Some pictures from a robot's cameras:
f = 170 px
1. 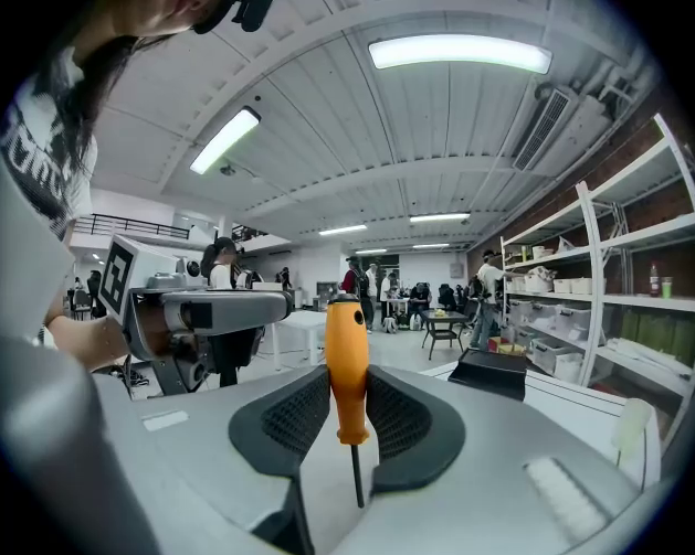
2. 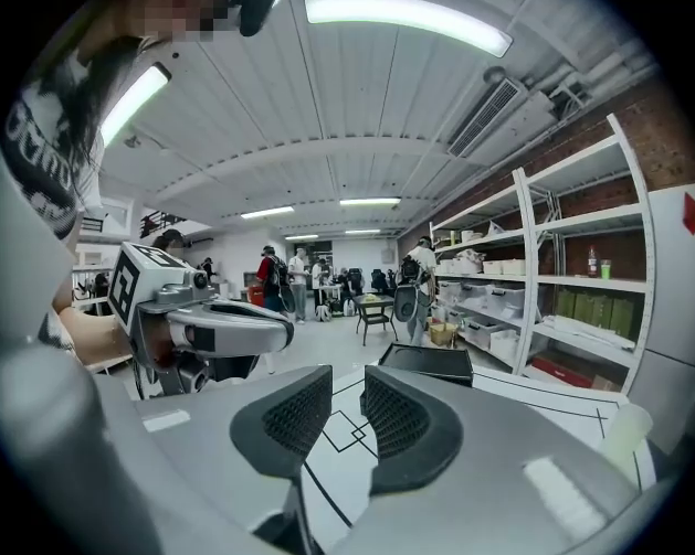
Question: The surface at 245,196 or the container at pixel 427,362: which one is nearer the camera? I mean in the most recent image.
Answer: The container at pixel 427,362.

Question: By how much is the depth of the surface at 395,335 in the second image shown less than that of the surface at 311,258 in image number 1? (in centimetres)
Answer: 280 centimetres.

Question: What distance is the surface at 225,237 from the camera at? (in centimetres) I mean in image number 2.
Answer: 454 centimetres.

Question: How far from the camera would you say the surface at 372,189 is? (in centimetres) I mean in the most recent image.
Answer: 345 centimetres.

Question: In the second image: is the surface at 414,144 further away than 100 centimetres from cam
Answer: Yes.

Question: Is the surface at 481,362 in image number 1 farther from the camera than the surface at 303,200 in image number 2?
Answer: No.

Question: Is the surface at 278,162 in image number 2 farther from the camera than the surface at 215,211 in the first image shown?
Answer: No.

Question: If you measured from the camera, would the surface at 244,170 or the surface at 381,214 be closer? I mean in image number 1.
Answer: The surface at 244,170.

